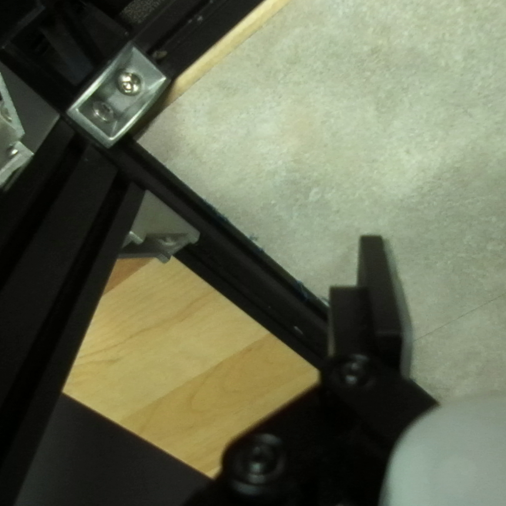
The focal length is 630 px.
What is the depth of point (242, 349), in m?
0.33
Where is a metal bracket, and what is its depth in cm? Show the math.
Position in the image: (127, 86)
Opposite edges: (87, 130), (151, 61)
Apparent span = √((151 - 87)² + (130 - 61)²) = 94 px
Physical span ≈ 3.4 cm
Distance = focal length × physical span / apparent span = 630 × 3.4 / 94 = 22.8 cm
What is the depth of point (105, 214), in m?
0.22
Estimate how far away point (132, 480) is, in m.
0.59
